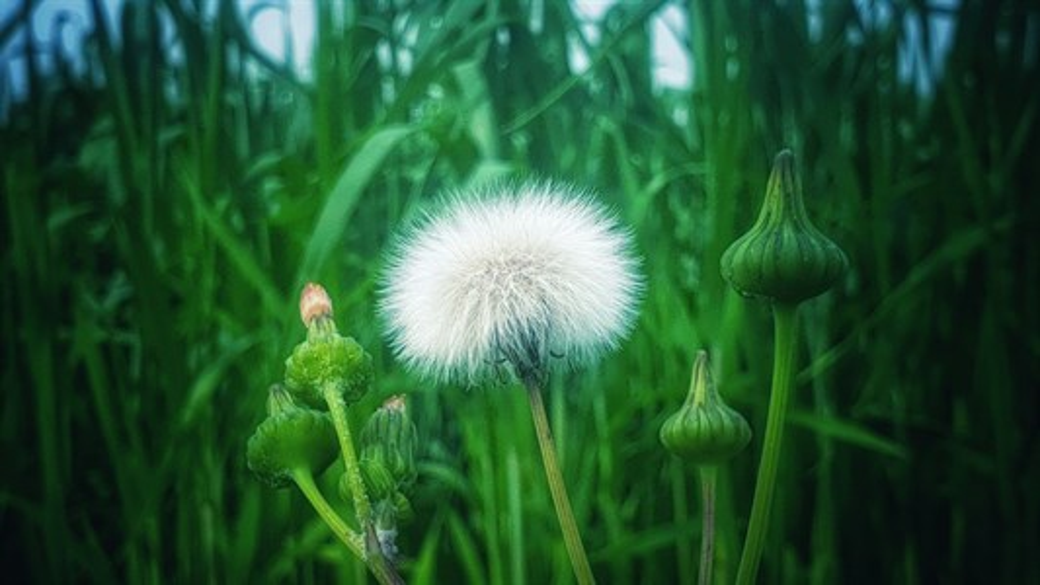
point column 744, row 127 depth (from camera) (centimetres):
29
measured depth of the bulb-shaped green bud at column 783, row 246 (centimetres):
20
the dandelion seed at column 510, row 283 distance from lens (centimetres):
22
camera-to-point column 482, row 414 distance (centimetres):
28
